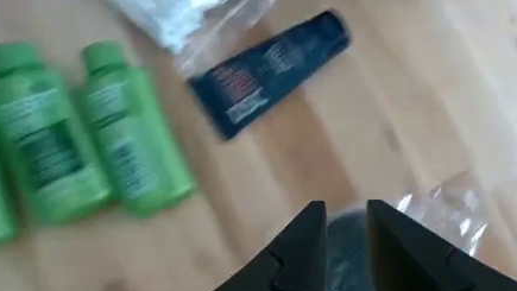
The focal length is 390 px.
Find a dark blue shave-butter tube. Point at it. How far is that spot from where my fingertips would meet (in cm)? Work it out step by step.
Where the fingertips would meet: at (353, 213), depth ~ 10.9 cm
Dark blue shave-butter tube: at (240, 88), depth ~ 23.7 cm
Forward = object depth - fingertip depth = 23.7 - 10.9 = 12.8 cm
Right of the fingertips ~ -5.7 cm
Down from the fingertips ~ -5.5 cm
Straight-line distance = sqrt(forward**2 + right**2 + down**2) = sqrt(12.8**2 + (-5.7)**2 + (-5.5)**2) = 15.1 cm
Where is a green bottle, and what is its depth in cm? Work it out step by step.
Position in the image: (147, 169)
Edges: (95, 44), (165, 207)
Apparent span = sqrt((165 - 95)**2 + (207 - 44)**2) = 177 px
Real span ~ 9.9 cm
Depth = focal length * real span / apparent span = 390 * 9.9 / 177 = 21.8 cm
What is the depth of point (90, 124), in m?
0.202
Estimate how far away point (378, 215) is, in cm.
9.3
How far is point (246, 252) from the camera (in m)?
0.226
